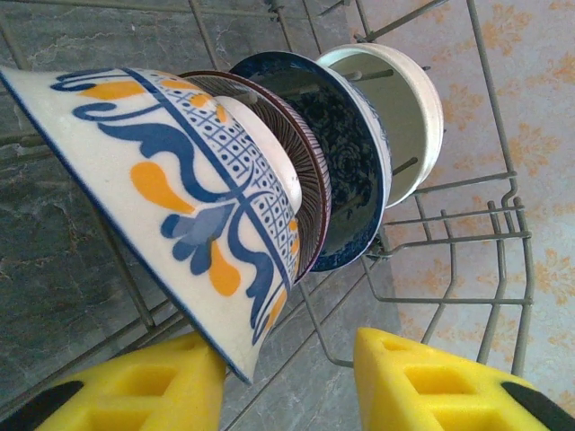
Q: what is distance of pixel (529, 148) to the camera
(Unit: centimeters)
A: Around 38.9 cm
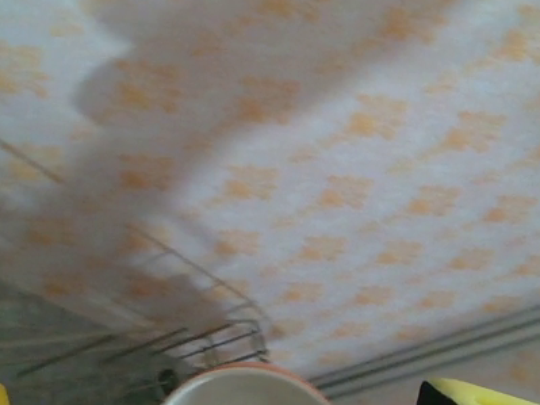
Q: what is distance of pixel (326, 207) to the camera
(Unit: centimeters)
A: Around 53.2 cm
